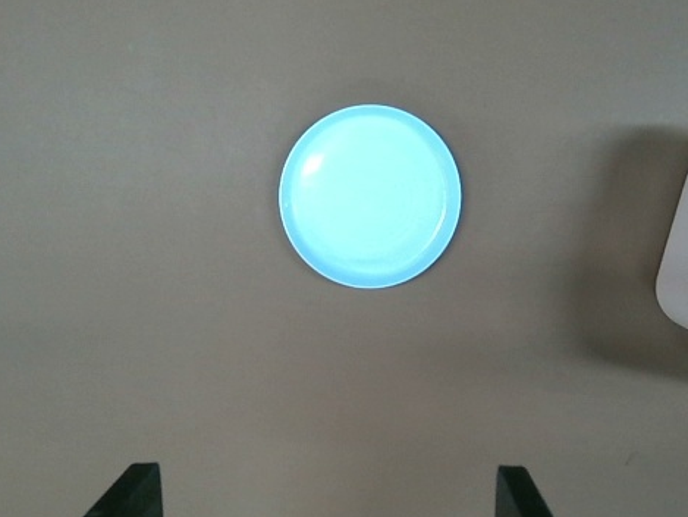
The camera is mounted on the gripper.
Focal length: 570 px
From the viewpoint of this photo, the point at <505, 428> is 0.624 m away.
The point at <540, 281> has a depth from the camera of 0.605 m.
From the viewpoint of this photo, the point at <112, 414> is 0.644 m away.
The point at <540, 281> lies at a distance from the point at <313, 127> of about 0.290 m.
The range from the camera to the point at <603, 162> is 0.588 m.
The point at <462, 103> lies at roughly 0.589 m from the camera.
